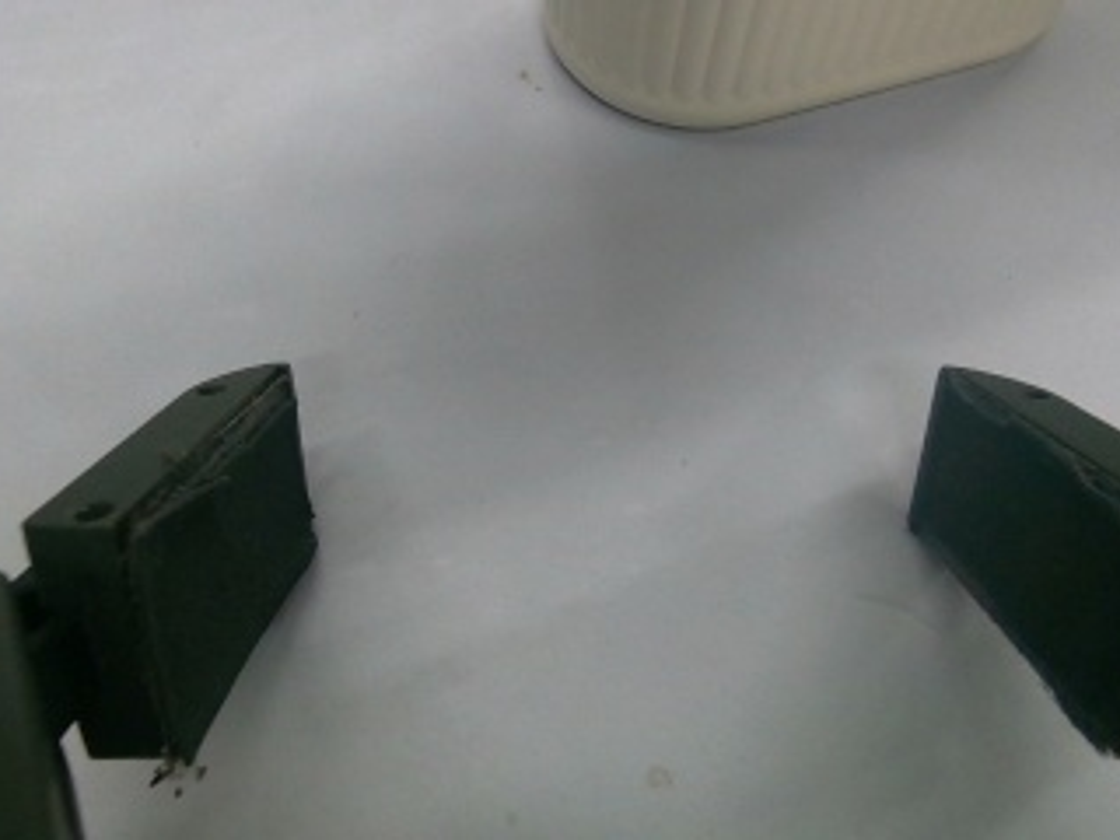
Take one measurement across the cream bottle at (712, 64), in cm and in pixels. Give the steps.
True size ≈ 7.3 cm
Endpoints: (561, 64), (974, 64)
Size in pixels = 974 - 561 = 413 px
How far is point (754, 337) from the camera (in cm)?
11.5
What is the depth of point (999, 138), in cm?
13.2
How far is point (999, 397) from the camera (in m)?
0.08
